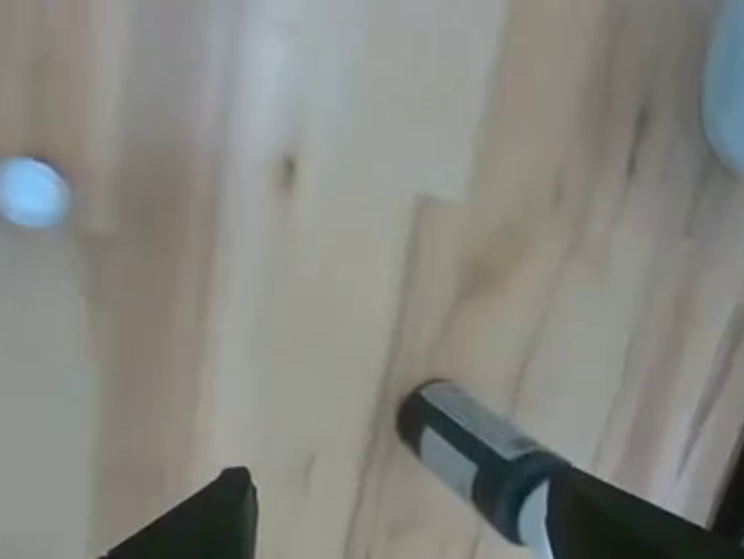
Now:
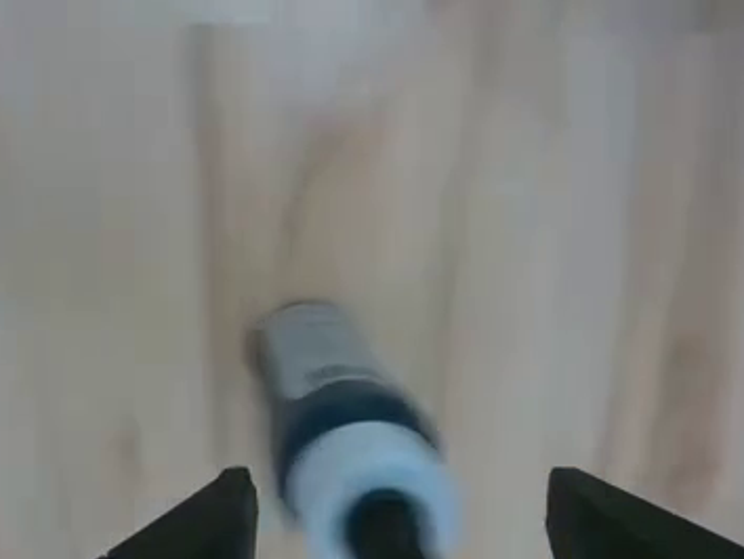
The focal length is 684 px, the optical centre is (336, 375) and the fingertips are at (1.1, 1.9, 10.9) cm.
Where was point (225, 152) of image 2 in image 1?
[417, 278]
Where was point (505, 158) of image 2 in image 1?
[571, 299]
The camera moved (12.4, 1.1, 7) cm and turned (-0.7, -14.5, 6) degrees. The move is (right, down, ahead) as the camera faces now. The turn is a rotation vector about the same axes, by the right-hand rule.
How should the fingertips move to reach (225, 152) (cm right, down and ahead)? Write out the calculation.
Same point in image 1: (417, 278)
Lens distortion: small
Without the rotation = (417, 278) rotated by (0.7, 14.5, -6) degrees = (590, 245)
Parallax in x = 590 - 225 = 365 px
Pixels from centre = 590 - 336 = 254 px
Depth = (focal length * move right - pixels from centre * move ahead) / parallax = (684 * 12.4 - 254 * 7) / 365 = (8481.6 - 1778) / 365 = 6703.6 / 365 = 18.4 cm
Right of the camera = (x - centre x) * depth / focal length = (225 - 336) * 18.4 / 684 = -3.0 cm
Down from the camera = (y - centre y) * depth / focal length = (152 - 375) * 18.4 / 684 = -6.0 cm
Offset = (right, down, depth) - fingertips = (-3.0, -6.0, 18.4) - (1.1, 1.9, 10.9) = (-4.1, -7.9, 7.5) cm
Between the fingers? no
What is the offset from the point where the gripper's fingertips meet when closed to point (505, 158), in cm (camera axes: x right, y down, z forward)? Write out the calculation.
Same point in image 1: (571, 299)
Lens distortion: small
Without the rotation = (571, 299) rotated by (0.7, 14.5, -6) degrees = (777, 243)
Parallax in x = 777 - 505 = 272 px
Pixels from centre = 777 - 336 = 441 px
Depth = (focal length * move right - pixels from centre * move ahead) / parallax = (684 * 12.4 - 441 * 7) / 272 = (8481.6 - 3087) / 272 = 5394.6 / 272 = 19.8 cm
Right of the camera = (x - centre x) * depth / focal length = (505 - 336) * 19.8 / 684 = 4.9 cm
Down from the camera = (y - centre y) * depth / focal length = (158 - 375) * 19.8 / 684 = -6.3 cm
Offset = (right, down, depth) - fingertips = (4.9, -6.3, 19.8) - (1.1, 1.9, 10.9) = (3.8, -8.2, 8.9) cm
Between the fingers? no
